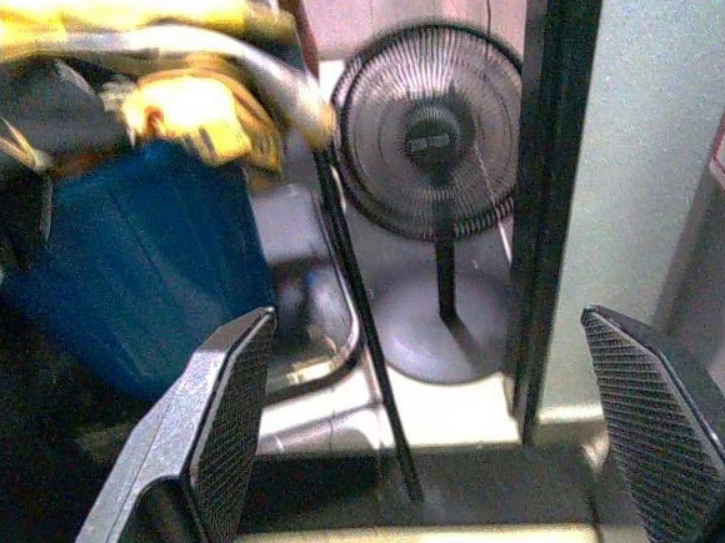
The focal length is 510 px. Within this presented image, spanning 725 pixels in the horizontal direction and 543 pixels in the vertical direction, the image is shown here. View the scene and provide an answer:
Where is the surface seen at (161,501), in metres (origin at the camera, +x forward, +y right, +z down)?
(0.069, -0.027, 0.031)

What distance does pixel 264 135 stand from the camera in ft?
1.410

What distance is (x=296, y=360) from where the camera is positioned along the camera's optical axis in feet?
2.151

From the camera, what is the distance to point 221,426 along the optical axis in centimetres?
8.2

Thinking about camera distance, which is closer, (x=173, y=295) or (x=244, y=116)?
(x=244, y=116)

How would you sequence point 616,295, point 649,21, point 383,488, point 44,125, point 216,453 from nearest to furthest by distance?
point 216,453
point 44,125
point 649,21
point 616,295
point 383,488

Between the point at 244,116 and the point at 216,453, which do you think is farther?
the point at 244,116

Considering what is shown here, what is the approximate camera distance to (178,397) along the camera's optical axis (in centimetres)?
8.3

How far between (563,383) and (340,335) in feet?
1.164

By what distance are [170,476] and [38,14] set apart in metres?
0.417

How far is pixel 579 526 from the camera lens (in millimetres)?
790

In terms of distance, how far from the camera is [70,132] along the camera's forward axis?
1.147 feet

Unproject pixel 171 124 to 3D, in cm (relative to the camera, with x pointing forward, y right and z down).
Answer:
(37.6, -14.1, -11.0)

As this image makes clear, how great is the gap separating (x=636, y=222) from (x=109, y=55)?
0.561 m

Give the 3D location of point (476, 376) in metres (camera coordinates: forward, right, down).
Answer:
(0.998, 0.224, 0.205)

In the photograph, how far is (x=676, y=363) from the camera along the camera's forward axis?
0.083m

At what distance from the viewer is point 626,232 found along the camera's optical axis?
59.8 cm

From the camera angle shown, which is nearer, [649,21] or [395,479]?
[649,21]

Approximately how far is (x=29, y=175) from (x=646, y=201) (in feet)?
1.947

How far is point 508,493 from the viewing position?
2.734 ft

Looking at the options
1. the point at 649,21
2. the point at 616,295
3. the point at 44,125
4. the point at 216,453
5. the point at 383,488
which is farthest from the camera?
the point at 383,488

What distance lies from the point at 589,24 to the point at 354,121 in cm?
35.3

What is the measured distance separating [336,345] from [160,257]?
263 millimetres
